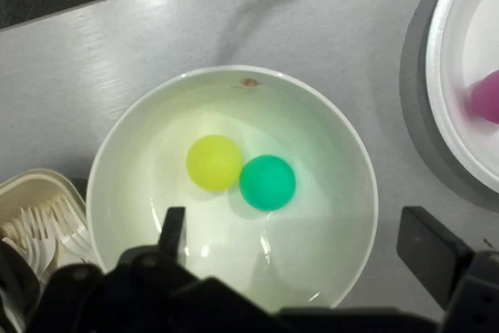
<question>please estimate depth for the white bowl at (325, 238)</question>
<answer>0.275 m</answer>
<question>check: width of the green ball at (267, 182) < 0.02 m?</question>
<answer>No</answer>
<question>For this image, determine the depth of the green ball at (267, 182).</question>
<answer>0.269 m</answer>
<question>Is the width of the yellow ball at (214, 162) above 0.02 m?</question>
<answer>Yes</answer>
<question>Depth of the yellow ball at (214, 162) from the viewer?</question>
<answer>0.273 m</answer>
